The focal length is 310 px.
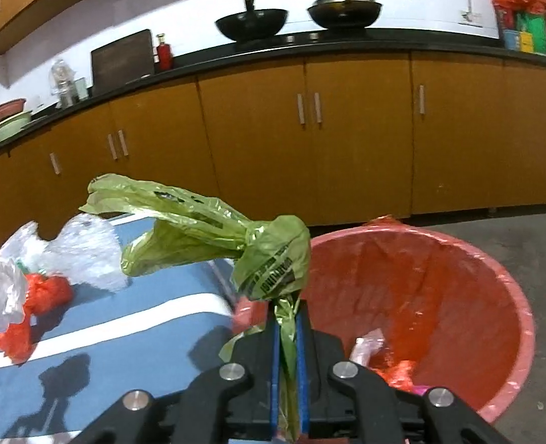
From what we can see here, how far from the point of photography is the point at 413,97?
3.184 ft

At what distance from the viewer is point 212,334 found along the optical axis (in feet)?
0.867

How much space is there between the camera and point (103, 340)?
0.266 m

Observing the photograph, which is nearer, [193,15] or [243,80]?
[243,80]

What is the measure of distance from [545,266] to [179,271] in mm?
1260

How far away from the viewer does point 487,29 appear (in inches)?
46.71

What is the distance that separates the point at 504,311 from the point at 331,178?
0.956m

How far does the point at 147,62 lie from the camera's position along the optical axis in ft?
4.671

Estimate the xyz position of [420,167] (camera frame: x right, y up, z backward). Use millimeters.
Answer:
(572, 216, -1099)

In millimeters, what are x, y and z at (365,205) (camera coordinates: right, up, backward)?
(369, 67, -1201)

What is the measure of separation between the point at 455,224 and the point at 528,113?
2.009ft

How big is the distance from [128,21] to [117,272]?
1.704 m

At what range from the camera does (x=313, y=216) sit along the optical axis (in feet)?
4.078

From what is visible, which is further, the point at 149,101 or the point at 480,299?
the point at 149,101

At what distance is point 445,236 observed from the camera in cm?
33.2

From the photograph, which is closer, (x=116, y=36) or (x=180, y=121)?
(x=180, y=121)

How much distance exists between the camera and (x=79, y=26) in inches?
53.30

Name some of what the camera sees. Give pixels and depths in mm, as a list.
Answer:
- green plastic bag (238, 239): 125 mm
- red bin (465, 290): 307 mm
